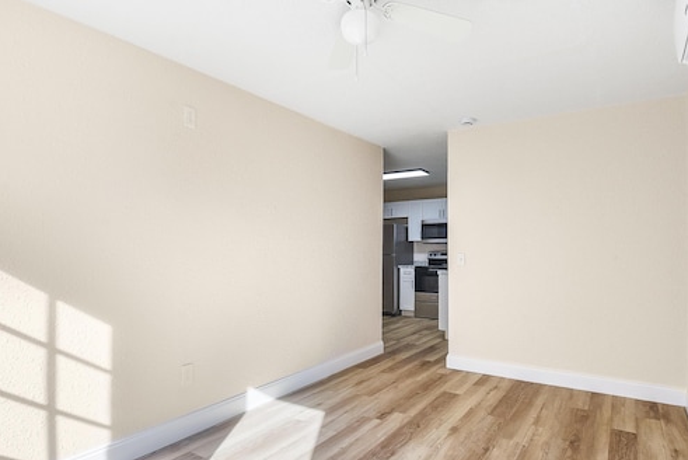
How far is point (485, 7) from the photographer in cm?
189

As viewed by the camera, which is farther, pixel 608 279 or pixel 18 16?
pixel 608 279

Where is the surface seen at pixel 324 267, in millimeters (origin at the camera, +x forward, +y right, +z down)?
(3712, -174, 370)

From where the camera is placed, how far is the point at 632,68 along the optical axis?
240 cm

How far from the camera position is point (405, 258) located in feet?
23.0

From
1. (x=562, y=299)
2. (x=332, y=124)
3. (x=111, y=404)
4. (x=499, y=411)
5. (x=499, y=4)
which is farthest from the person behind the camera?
(x=332, y=124)

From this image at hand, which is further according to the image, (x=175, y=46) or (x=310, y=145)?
(x=310, y=145)

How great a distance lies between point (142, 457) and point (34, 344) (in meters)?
0.90

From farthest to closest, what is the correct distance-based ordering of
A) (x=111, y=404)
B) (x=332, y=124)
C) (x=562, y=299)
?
(x=332, y=124) > (x=562, y=299) > (x=111, y=404)

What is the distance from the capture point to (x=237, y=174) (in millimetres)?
2958

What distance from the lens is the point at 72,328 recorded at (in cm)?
211

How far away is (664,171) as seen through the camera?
282 cm

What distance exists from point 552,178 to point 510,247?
2.35 ft

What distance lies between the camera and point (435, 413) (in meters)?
2.69

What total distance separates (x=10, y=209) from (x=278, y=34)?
159 centimetres

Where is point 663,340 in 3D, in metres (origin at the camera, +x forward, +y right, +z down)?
(2.73, 2.54, 0.87)

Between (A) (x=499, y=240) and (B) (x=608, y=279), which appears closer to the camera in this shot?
(B) (x=608, y=279)

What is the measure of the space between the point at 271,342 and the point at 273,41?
2.19m

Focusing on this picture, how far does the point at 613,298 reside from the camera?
9.70 ft

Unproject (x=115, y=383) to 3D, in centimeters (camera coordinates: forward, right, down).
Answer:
(225, -129, 88)

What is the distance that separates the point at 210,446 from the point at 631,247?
345 centimetres

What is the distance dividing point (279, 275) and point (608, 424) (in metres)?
2.69

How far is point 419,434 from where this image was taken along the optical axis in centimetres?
238
